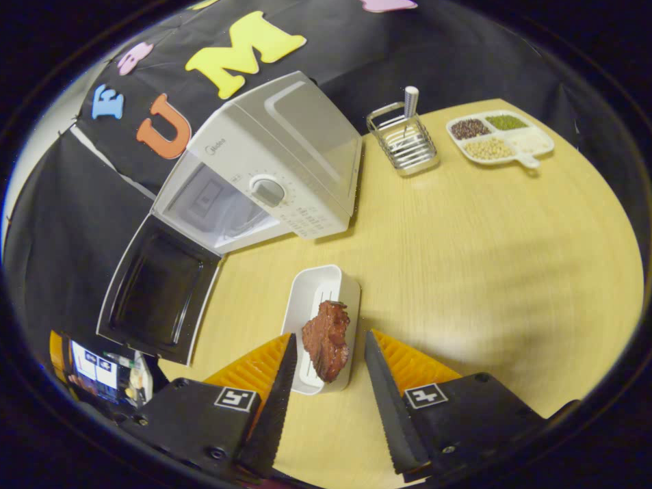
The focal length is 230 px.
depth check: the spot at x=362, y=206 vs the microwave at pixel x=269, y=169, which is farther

I'd go with the spot at x=362, y=206.

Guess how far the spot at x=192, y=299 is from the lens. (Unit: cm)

That's 44.5 cm.

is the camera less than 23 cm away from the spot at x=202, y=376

No.

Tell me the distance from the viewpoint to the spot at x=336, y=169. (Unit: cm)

The camera is 29.4 cm from the spot at x=336, y=169.

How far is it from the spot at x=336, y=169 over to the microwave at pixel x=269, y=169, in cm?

Estimated: 11.0 cm.

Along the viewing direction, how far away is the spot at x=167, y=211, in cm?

Around 42.7 cm.

